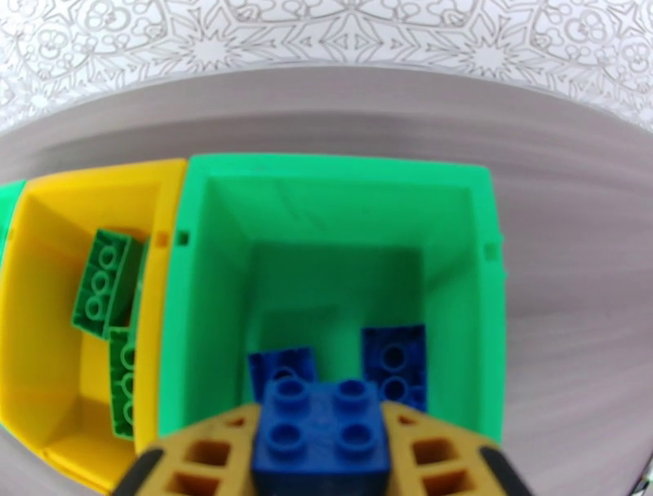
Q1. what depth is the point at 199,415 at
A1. 4 in

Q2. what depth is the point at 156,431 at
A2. 4 in

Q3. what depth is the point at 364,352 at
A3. 6 in

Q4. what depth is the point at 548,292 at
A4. 7 in

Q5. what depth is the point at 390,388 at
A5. 6 in

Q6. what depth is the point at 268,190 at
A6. 5 in

